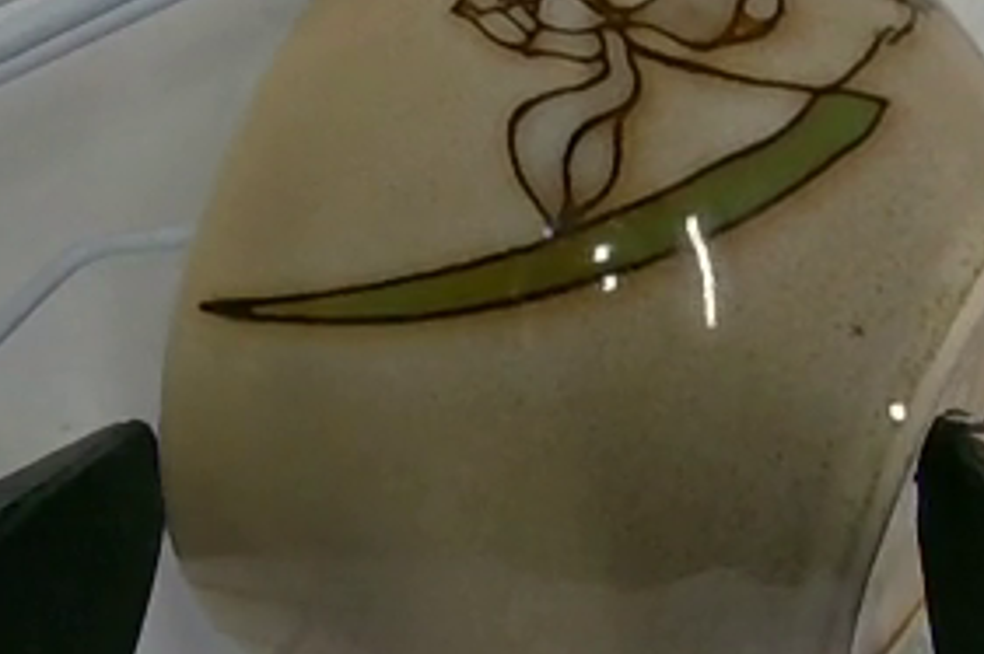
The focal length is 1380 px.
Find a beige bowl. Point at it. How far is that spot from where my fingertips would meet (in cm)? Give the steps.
Where the fingertips would meet: at (531, 461), depth ≈ 14.9 cm
Beige bowl: at (628, 211), depth ≈ 12.1 cm
Forward = object depth - fingertip depth = 12.1 - 14.9 = -2.8 cm
Right of the fingertips ≈ 1.0 cm
Down from the fingertips ≈ -2.5 cm
Total distance = sqrt(forward^2 + right^2 + down^2) = sqrt((-2.8)^2 + 1.0^2 + (-2.5)^2) = 3.9 cm
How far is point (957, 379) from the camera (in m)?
0.139
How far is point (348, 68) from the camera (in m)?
0.127
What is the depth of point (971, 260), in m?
0.134
